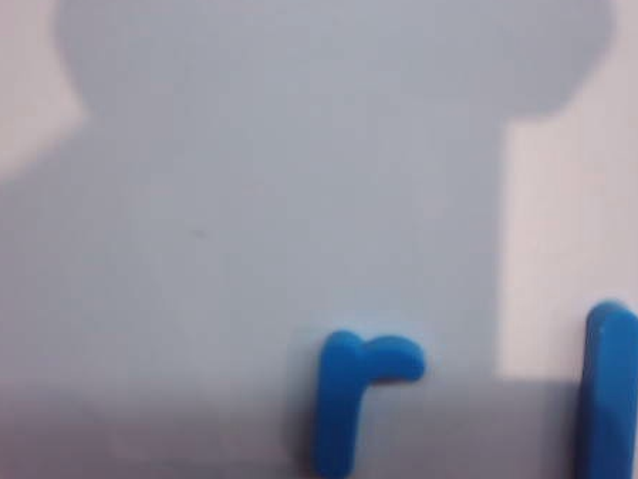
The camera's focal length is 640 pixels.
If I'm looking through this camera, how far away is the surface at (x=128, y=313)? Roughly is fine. 109mm
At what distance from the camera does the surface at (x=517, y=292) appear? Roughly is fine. 103mm
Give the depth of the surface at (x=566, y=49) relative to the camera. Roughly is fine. 98mm
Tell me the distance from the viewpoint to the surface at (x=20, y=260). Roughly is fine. 109mm
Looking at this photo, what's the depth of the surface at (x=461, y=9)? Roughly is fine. 99mm
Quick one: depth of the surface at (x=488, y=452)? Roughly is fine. 106mm
